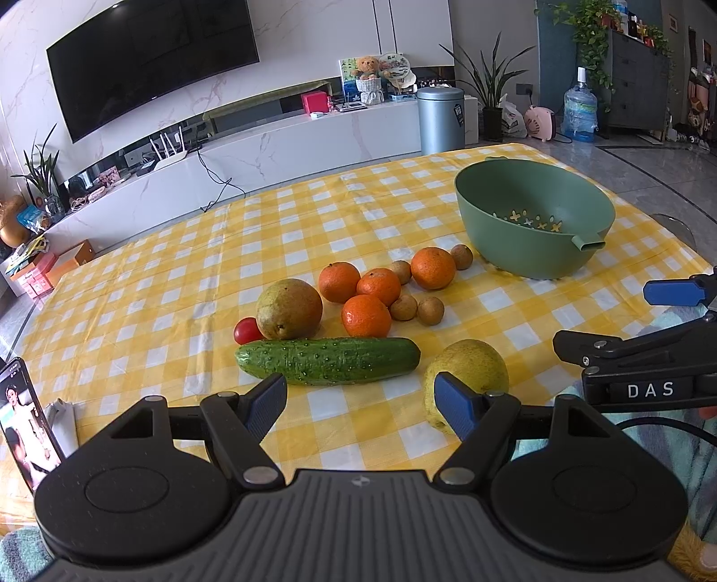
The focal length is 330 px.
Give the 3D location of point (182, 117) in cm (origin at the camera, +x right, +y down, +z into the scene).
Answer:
(-101.6, -103.9, 150.9)

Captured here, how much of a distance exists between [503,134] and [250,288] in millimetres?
2139

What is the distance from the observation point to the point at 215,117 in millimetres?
1599

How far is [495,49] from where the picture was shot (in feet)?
4.756

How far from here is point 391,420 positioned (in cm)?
24.6

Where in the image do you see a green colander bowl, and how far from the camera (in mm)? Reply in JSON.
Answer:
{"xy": [533, 215], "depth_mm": 415}

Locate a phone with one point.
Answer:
(29, 432)

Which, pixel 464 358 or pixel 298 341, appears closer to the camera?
pixel 464 358

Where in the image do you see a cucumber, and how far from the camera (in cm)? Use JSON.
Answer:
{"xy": [329, 360], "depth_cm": 25.5}

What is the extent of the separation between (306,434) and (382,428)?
0.061 m

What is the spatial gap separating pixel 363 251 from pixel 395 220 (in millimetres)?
84

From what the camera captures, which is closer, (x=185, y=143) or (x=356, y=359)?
(x=356, y=359)

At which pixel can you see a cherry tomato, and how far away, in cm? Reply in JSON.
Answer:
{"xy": [248, 330], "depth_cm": 31.1}

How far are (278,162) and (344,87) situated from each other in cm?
60.6

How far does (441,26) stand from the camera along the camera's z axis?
150.4 cm

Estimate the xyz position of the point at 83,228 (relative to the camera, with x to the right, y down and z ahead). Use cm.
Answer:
(-165.9, -42.2, 145.3)

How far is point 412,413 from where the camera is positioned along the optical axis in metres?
0.248

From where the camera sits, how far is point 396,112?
5.296 ft

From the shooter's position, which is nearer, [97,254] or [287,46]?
[287,46]

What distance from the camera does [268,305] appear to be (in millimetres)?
280

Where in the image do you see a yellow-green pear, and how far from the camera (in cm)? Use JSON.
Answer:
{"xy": [468, 371], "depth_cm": 20.0}

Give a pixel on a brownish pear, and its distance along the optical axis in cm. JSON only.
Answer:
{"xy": [290, 308], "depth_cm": 27.9}

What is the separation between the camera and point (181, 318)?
36.8 centimetres
